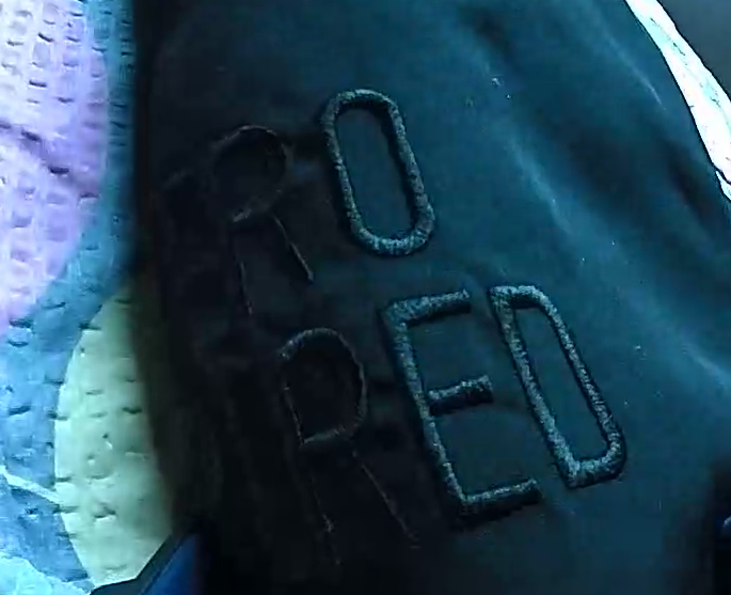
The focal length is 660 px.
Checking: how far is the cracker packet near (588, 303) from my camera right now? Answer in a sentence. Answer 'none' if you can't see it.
none
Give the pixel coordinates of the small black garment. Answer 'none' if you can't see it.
(431, 310)
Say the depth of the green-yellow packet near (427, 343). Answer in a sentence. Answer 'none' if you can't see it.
none
